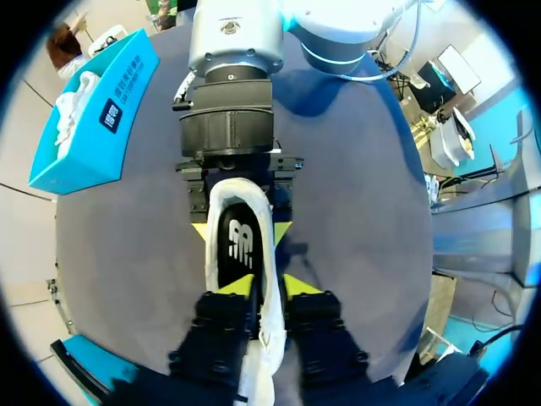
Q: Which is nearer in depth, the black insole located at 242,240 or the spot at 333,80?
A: black insole located at 242,240
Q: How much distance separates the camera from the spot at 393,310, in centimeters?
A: 24.5
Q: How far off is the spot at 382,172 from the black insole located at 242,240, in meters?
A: 0.276
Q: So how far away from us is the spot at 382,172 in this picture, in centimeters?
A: 28.3
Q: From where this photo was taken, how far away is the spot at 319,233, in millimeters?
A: 259
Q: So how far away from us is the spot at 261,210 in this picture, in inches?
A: 6.1
